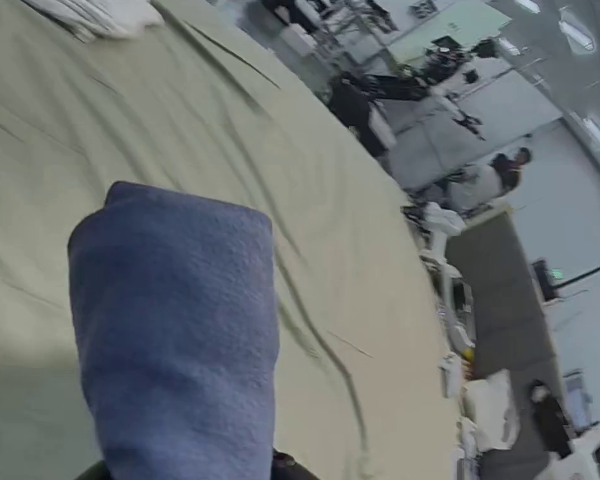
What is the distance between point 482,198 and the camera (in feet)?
10.905

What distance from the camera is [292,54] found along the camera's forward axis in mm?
3022

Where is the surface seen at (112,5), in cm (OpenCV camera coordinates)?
(-22.9, -33.5, 38.4)

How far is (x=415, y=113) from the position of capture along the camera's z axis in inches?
147.77

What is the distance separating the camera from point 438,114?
348.7 cm

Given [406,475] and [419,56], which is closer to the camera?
[406,475]

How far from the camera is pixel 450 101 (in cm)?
262.0

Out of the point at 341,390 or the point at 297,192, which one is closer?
the point at 341,390

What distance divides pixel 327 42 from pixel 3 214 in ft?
14.499

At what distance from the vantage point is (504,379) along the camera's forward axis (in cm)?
107.0

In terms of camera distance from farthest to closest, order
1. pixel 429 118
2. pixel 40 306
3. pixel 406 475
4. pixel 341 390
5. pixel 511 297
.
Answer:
pixel 429 118 → pixel 511 297 → pixel 406 475 → pixel 341 390 → pixel 40 306

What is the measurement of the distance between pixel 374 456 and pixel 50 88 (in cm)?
62.8

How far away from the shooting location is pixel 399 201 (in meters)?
1.251

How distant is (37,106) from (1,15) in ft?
0.512

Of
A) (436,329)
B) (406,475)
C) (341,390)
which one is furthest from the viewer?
(436,329)

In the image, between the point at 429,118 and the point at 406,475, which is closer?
the point at 406,475

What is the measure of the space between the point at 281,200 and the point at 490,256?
1173 millimetres

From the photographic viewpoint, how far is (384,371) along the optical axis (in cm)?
59.9

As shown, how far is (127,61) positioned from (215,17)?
0.439m

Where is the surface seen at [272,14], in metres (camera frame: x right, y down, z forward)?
(-0.144, -2.347, 3.341)

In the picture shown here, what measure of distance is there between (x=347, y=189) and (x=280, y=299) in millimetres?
455

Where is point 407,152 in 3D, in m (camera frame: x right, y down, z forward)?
(1.100, -0.880, 3.527)

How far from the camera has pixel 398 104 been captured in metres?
4.033
